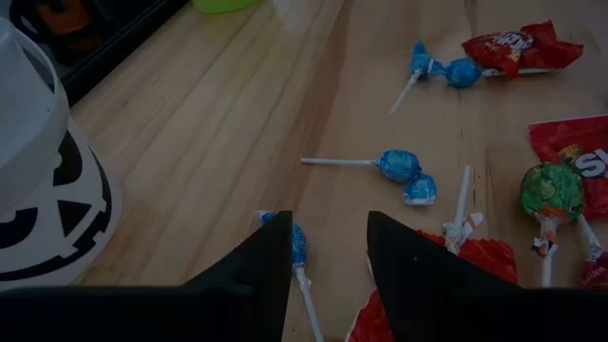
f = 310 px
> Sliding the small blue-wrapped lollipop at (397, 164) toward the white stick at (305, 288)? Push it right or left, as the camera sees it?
left
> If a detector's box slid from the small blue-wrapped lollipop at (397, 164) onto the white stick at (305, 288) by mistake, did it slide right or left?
left
